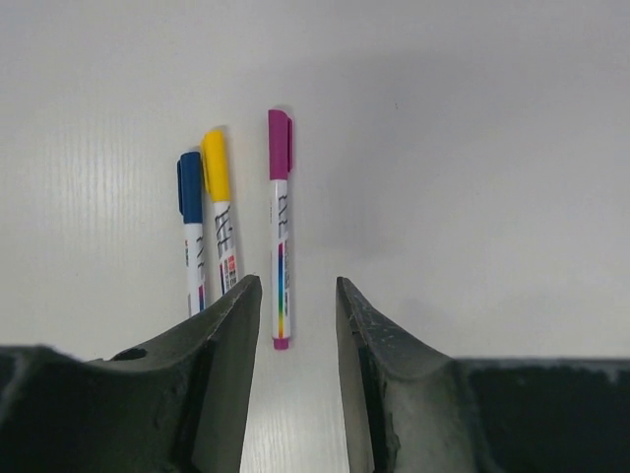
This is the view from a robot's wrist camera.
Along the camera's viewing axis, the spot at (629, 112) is 254 mm out.
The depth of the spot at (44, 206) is 224 mm.
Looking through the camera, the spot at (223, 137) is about 233 mm away.
